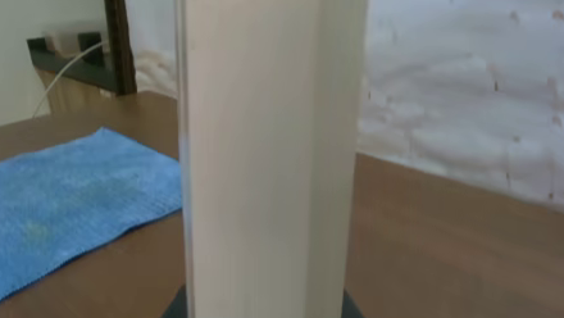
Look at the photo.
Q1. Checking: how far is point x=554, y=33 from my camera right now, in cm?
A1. 39.1 centimetres

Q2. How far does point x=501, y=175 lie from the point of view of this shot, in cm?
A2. 45.5 centimetres

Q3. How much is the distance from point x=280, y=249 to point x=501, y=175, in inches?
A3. 18.2 inches

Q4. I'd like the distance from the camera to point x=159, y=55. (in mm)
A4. 855 millimetres

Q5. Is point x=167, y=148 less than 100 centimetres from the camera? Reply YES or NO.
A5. YES

